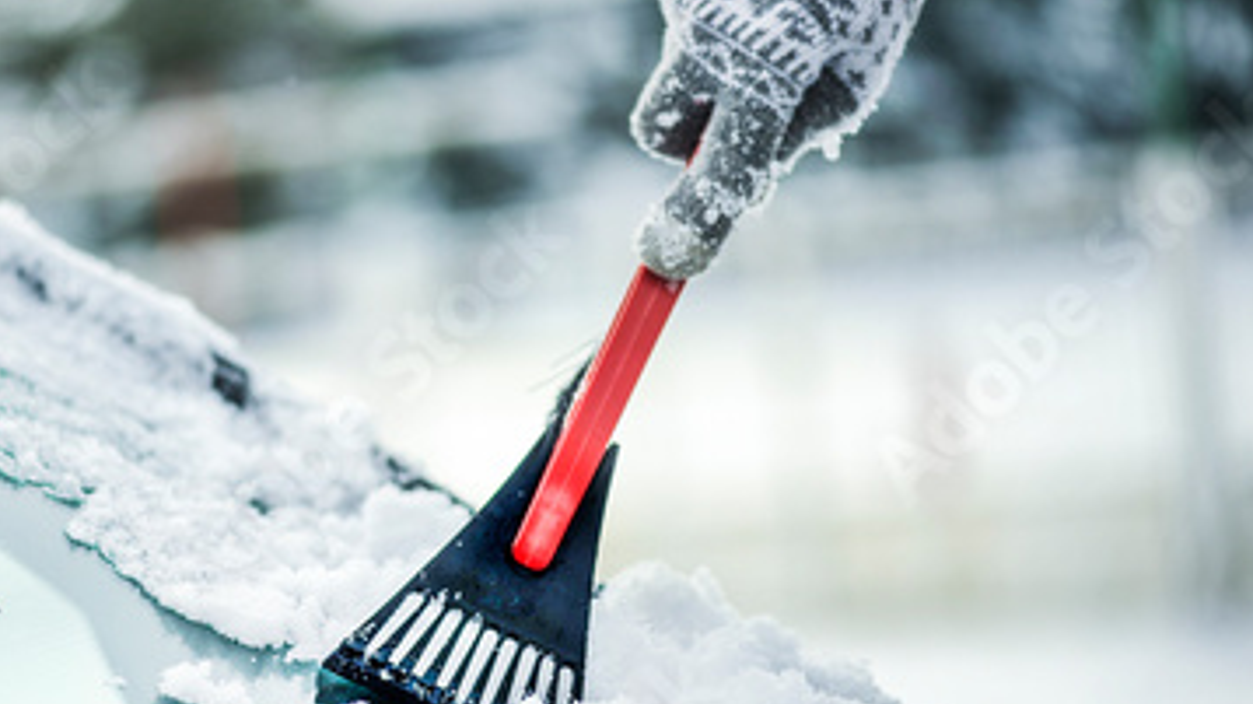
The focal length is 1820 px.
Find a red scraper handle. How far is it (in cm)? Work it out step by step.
Position in the image: (596, 415)
Edges: (526, 565), (659, 278)
Span in pixels = √((659 − 526)² + (565 − 278)²) = 316 px
Actual span ≈ 12.0 cm
Distance = focal length × actual span / span in pixels = 1820 × 12.0 / 316 = 69.1 cm
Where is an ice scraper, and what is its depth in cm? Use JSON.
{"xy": [512, 569], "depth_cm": 67.7}
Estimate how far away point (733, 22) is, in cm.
75.9
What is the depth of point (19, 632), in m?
0.592
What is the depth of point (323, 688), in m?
0.614
